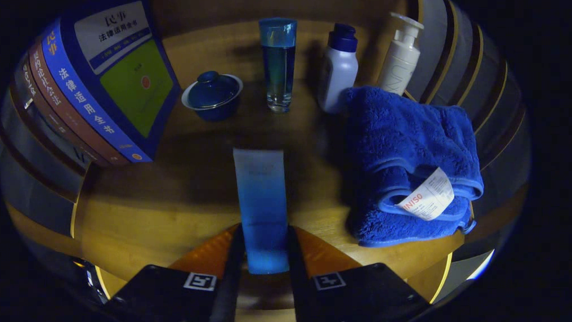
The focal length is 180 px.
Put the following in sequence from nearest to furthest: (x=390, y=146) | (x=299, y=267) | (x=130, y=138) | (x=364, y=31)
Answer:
(x=299, y=267), (x=390, y=146), (x=130, y=138), (x=364, y=31)

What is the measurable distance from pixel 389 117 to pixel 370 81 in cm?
20.7

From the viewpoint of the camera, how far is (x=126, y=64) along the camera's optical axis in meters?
0.123

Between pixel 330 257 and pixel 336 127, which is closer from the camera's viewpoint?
pixel 330 257

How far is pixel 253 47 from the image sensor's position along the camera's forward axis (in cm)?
22.4

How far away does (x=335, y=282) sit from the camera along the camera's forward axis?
0.201 ft

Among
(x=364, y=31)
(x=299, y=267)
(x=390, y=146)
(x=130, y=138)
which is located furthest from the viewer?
(x=364, y=31)

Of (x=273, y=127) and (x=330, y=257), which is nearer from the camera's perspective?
(x=330, y=257)

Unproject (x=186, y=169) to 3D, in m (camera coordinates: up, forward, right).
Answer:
(-0.012, 0.180, -0.108)

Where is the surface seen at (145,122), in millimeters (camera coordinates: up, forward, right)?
(57, 183, -180)

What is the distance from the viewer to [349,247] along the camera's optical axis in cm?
14.4

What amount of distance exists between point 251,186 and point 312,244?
6.3 centimetres

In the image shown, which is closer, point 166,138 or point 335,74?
point 335,74

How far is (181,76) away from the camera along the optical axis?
0.818 ft

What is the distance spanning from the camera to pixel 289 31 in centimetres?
12.6

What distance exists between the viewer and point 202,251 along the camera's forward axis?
9.4 centimetres

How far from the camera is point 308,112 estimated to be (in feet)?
0.765

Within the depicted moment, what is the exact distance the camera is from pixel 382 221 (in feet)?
0.377

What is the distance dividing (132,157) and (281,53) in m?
0.226

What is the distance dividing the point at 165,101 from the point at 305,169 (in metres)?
0.238

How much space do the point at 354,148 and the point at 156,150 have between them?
225 millimetres

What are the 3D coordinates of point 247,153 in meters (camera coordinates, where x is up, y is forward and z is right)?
(0.006, 0.129, -0.027)

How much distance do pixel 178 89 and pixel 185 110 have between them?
0.075m
